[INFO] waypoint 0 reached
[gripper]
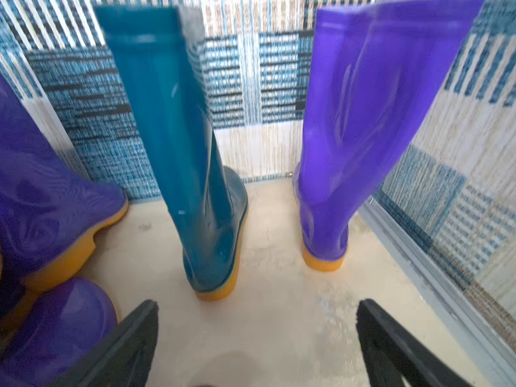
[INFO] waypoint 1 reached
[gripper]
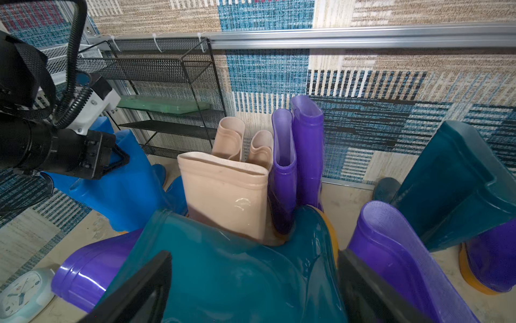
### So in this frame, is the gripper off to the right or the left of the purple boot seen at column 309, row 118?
left

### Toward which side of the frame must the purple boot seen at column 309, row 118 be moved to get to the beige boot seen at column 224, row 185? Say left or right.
left

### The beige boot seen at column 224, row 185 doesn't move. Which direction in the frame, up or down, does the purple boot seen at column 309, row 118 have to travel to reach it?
down

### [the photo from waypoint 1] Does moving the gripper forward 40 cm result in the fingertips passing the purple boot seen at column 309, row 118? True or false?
True

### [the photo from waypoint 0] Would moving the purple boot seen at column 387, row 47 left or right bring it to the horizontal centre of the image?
left

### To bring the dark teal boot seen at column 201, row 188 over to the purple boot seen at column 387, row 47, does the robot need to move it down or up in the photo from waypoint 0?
up

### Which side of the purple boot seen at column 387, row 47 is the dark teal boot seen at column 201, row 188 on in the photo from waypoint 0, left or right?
left

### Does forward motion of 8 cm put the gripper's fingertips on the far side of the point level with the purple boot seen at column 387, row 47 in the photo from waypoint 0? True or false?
False

